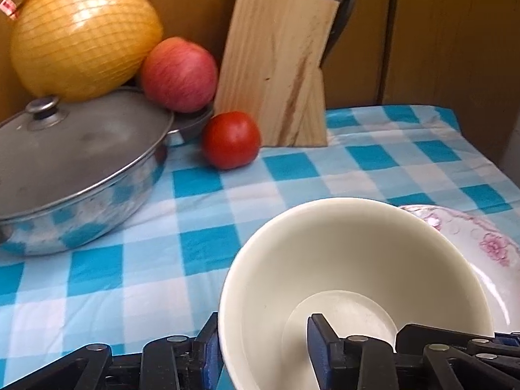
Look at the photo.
Query: If the picture were mirrored horizontally, on which side of the netted pomelo would the wooden knife block at (278, 70) show up, right or left?
Result: left
Query: To check whether a tray fits between them, you run a ruler from the wooden knife block at (278, 70) toward the apple. Which way in the picture does it point, left or right?
Result: left
Query: If a waterline drawn on the image rose steadily from its bottom edge, which of the tomato at (231, 139) or the apple would it reach first?
Result: the tomato
Query: To move the apple onto the spot of the netted pomelo by the shortest path, which way does it go in the image, right or left?
Result: left
